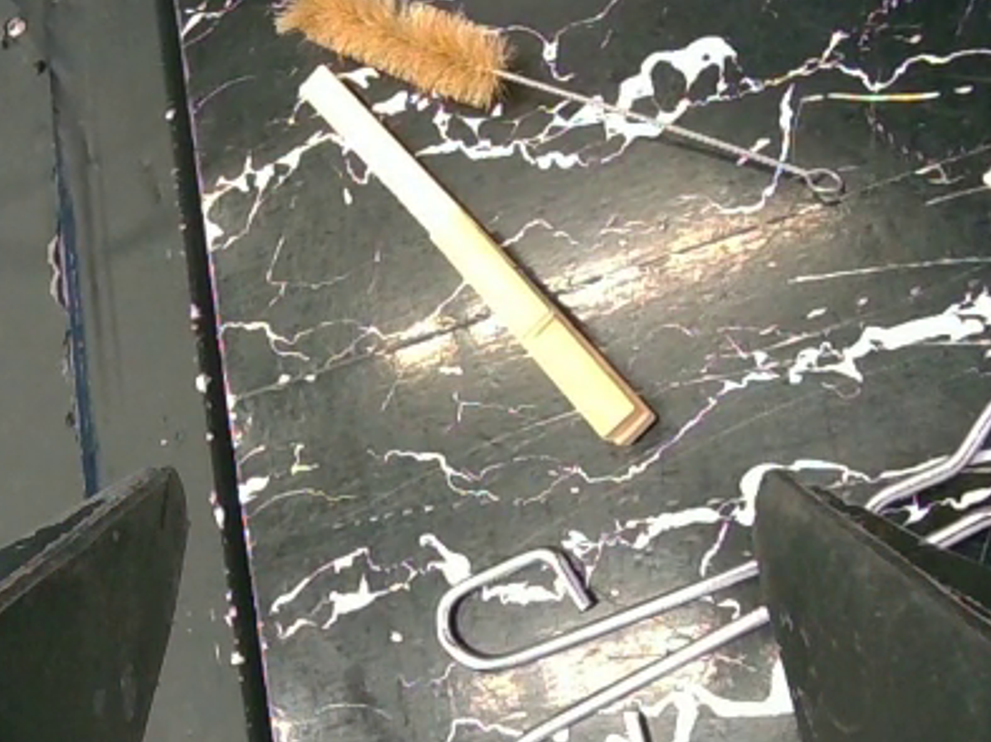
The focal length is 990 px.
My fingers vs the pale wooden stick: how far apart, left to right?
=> Right 1.5 centimetres
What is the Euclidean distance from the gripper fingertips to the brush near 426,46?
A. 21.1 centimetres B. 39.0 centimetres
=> A.
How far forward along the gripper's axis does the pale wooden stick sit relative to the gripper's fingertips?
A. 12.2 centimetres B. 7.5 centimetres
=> A.
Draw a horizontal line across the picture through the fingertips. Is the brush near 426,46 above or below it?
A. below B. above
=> B.
